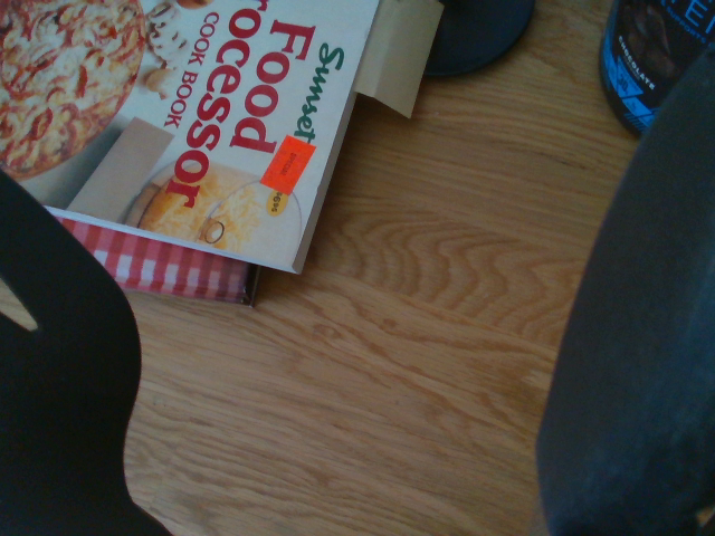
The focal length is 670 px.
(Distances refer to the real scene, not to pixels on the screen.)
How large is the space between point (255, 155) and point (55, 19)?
0.16 meters

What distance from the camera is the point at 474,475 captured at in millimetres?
336

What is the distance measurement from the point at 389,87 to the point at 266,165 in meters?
0.08

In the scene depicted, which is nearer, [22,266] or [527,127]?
[22,266]

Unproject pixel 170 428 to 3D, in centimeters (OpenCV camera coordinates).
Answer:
(-9.9, 8.4, 36.0)

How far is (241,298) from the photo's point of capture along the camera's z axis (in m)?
0.36

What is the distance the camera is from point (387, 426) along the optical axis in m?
0.35

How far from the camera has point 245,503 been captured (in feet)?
1.13

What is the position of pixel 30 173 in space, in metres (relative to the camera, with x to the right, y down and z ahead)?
(-0.180, -0.053, 0.377)

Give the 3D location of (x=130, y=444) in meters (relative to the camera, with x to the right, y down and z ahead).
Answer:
(-0.120, 0.093, 0.362)

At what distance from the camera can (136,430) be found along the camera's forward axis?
1.190ft

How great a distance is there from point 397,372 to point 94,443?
0.756ft

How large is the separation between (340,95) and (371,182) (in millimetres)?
52

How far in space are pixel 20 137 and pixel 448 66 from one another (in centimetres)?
24.5

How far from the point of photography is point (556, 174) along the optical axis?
1.224ft

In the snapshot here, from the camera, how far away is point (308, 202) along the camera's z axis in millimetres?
352

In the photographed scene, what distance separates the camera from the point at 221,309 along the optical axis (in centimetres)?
37.5

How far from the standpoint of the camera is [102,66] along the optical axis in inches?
15.35

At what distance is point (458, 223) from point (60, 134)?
0.745 feet

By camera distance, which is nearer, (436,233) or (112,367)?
(112,367)

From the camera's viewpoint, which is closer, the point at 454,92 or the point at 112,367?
the point at 112,367
